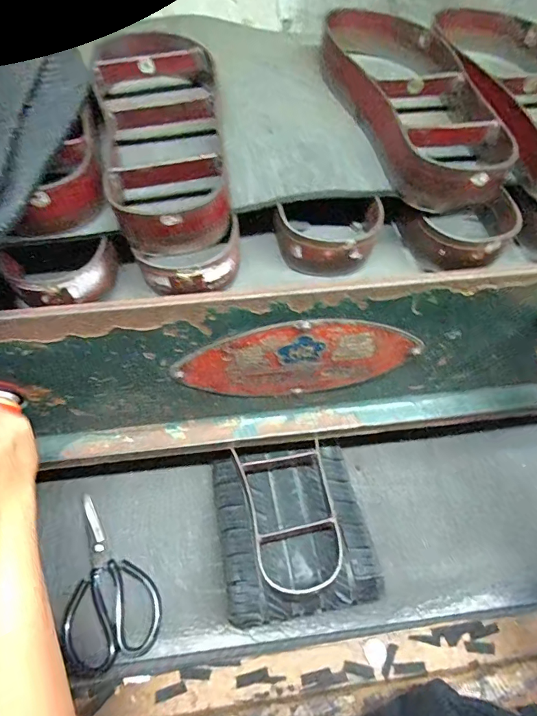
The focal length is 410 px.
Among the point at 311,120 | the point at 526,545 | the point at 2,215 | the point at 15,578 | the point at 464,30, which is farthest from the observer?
the point at 526,545

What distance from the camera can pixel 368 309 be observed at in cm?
34.7

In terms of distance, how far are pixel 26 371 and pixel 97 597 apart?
28.3 centimetres

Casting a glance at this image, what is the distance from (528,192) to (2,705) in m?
0.564

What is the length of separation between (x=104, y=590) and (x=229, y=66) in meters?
0.596

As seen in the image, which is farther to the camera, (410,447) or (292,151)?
(410,447)

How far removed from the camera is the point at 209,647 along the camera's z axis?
45.3 cm

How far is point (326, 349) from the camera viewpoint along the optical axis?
0.389m

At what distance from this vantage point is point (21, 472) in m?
0.346

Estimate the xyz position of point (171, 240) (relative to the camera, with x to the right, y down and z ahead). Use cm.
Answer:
(-7.2, -8.7, 30.6)

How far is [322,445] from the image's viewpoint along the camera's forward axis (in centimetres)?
55.4

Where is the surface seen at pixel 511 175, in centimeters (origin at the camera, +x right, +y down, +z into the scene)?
(21.2, -15.9, 35.9)

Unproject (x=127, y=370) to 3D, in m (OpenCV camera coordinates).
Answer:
(-0.128, 0.011, 0.373)

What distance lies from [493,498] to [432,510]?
3.37 inches

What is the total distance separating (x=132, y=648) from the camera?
1.455ft

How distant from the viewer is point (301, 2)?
3.823 feet

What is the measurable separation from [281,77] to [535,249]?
0.999 ft

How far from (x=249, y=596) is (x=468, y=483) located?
1.068 feet

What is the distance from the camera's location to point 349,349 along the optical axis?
0.394 meters

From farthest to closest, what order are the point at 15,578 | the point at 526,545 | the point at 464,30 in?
the point at 526,545 > the point at 464,30 > the point at 15,578

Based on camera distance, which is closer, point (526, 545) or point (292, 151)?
point (292, 151)

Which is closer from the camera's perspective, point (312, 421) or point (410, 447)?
point (312, 421)

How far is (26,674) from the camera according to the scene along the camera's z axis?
301 mm
